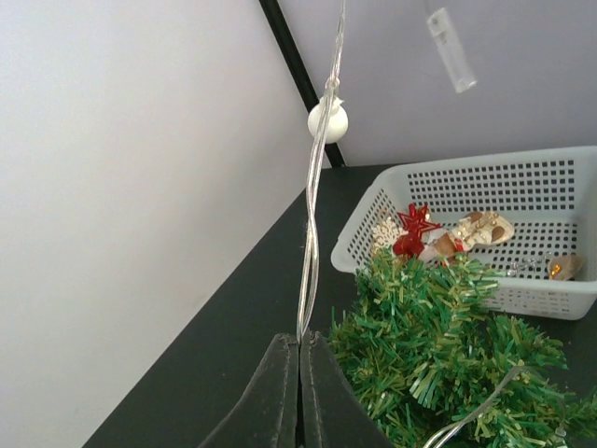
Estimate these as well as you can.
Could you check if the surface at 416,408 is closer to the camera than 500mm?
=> yes
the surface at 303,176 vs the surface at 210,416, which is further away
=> the surface at 303,176
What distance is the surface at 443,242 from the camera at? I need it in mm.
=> around 592mm
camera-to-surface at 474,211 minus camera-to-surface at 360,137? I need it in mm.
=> around -377mm
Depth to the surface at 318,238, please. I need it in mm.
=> around 791mm
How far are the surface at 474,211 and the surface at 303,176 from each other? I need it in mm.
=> around 489mm
